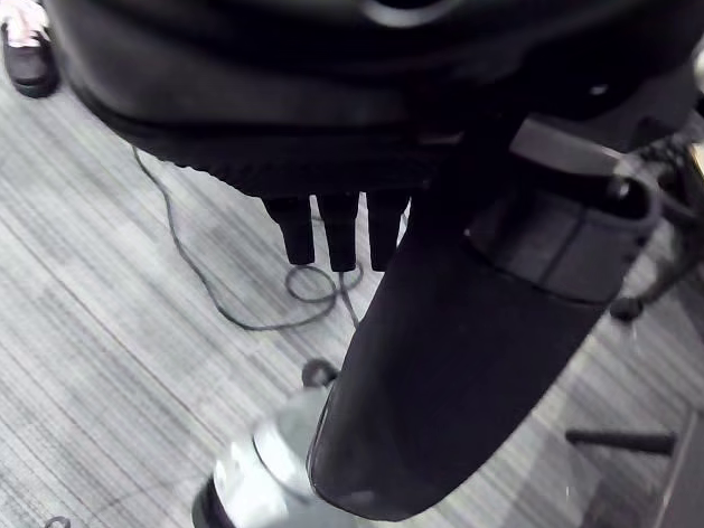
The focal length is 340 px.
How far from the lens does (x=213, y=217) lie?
0.676 meters

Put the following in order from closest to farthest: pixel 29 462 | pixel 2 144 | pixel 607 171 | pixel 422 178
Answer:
pixel 607 171, pixel 422 178, pixel 29 462, pixel 2 144

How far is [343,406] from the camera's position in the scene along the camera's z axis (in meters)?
0.083

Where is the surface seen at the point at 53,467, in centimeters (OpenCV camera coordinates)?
(-44.4, 30.2, 50.4)

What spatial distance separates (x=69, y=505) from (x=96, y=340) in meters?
0.241

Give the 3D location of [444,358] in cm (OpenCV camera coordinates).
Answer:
(1.7, 1.7, 6.1)

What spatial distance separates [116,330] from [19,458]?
0.214 metres

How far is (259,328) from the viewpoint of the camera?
0.637 meters

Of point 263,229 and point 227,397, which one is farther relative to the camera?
point 263,229

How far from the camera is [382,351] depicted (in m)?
0.071

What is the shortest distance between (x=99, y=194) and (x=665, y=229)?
1461mm

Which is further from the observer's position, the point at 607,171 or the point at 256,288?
the point at 256,288

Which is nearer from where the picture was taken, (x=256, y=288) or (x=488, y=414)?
(x=488, y=414)

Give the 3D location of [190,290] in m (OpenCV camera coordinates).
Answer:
(-0.292, 0.049, 0.628)

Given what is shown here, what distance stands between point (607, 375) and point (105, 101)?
109.3 cm

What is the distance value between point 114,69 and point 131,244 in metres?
0.677

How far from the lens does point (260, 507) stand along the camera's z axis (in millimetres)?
201

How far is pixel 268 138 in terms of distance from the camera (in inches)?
2.57

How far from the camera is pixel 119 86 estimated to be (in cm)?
5.5

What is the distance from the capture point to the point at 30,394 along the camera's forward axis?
0.524 meters

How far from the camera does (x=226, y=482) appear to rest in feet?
0.687

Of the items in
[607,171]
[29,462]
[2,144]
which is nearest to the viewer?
[607,171]

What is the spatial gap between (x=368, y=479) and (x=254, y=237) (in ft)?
2.116
